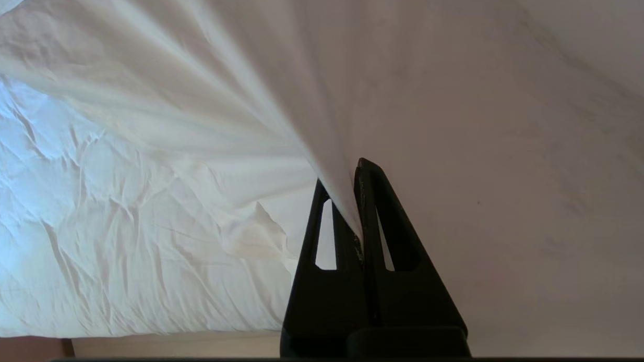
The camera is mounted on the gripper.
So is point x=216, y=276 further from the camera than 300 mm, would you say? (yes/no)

yes

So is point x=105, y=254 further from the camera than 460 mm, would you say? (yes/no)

yes

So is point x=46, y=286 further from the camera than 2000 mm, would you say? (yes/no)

no

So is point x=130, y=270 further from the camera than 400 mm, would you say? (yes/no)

yes

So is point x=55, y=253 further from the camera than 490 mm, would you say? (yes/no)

yes

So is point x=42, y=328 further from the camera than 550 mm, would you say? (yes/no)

yes

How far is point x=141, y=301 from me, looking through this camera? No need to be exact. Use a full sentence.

The range from the camera to point x=141, y=301 is 716 mm.

